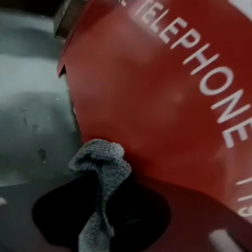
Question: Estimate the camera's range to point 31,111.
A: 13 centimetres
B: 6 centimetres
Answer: A

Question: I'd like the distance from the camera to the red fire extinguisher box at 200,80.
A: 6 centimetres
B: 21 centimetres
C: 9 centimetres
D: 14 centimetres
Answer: A

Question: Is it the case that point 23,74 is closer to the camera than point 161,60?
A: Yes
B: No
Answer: B

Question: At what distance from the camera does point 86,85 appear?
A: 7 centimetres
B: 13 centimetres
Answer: B

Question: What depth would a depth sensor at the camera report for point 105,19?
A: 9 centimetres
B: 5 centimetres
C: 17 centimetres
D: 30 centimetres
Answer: A

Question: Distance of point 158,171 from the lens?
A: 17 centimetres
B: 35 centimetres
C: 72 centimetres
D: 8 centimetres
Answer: D

